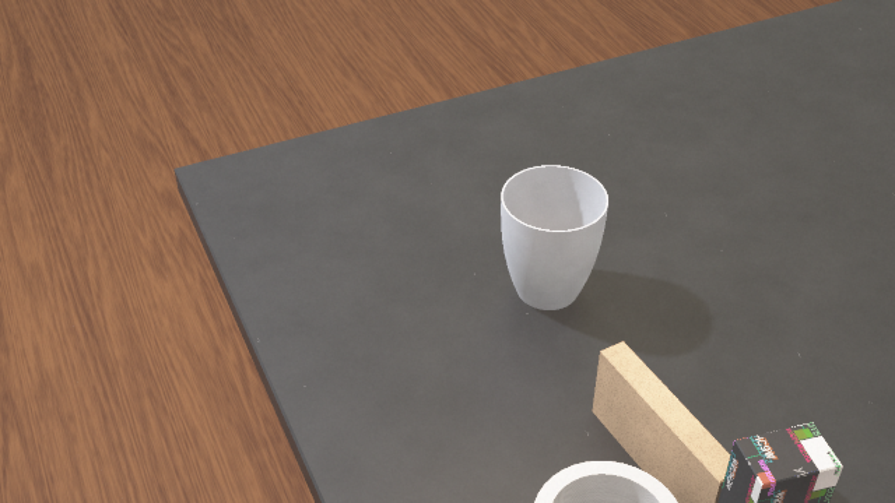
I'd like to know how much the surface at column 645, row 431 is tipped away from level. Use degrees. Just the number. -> 90
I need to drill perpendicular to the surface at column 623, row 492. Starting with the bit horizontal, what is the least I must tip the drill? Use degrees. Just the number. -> 0
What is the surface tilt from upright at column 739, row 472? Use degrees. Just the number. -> 0
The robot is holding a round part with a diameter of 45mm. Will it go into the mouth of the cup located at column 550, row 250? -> Yes
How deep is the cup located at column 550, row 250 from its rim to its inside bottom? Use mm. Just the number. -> 95
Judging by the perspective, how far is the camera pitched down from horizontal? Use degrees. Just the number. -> 41
